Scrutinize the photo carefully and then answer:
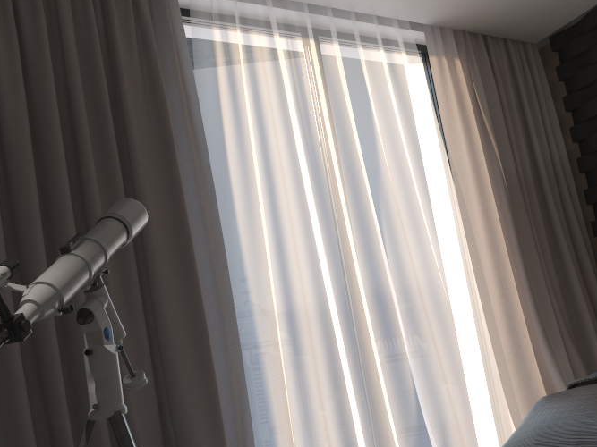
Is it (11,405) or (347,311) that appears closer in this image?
(11,405)

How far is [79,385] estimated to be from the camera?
9.36 feet

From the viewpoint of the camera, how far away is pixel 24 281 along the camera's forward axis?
2.90 meters

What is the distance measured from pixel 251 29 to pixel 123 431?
2076 millimetres

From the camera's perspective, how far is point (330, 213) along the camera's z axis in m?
3.70

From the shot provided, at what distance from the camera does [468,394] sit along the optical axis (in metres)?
3.91

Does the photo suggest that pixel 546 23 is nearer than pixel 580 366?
No

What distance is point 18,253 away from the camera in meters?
2.92

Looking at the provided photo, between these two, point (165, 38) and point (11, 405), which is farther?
point (165, 38)

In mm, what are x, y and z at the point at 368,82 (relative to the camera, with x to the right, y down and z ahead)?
(357, -721, 4014)

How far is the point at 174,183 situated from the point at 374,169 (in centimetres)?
114

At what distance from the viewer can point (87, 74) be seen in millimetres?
3227

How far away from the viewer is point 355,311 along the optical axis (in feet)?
11.9

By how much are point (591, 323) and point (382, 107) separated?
5.54 feet

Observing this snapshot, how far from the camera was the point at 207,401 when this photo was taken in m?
3.00

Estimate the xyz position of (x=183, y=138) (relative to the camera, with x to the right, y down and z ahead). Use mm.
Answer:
(-459, -350, 3331)

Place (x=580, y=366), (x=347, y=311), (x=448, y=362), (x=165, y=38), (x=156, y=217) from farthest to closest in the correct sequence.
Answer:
(x=580, y=366) → (x=448, y=362) → (x=347, y=311) → (x=165, y=38) → (x=156, y=217)

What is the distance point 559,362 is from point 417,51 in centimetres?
188

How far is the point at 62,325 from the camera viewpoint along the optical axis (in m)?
2.93

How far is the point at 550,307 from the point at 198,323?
211cm

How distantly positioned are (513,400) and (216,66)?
7.40ft

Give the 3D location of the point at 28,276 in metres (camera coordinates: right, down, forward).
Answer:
(-0.91, 0.18, 2.88)

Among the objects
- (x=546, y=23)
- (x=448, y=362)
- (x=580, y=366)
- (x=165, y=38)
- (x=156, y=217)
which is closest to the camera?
(x=156, y=217)
